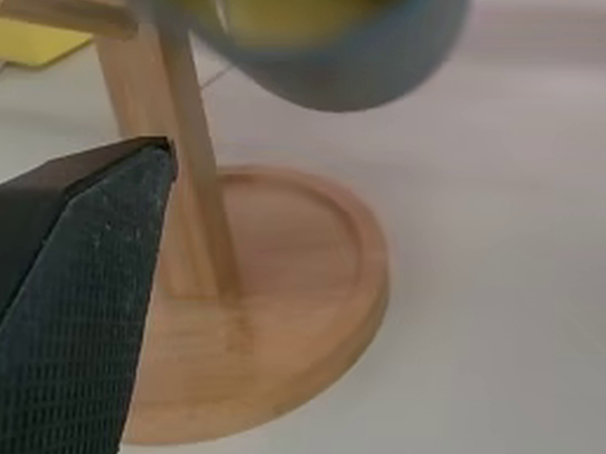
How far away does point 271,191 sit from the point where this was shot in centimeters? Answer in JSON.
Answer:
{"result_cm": 35.4}
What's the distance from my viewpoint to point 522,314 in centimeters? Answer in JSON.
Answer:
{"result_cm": 30.0}
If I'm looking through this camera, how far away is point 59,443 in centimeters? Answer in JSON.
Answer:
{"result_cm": 7.6}
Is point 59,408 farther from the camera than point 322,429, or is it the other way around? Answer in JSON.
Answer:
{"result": "point 322,429"}
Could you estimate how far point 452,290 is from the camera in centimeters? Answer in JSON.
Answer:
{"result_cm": 31.4}
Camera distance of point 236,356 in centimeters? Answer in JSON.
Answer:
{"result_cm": 28.9}
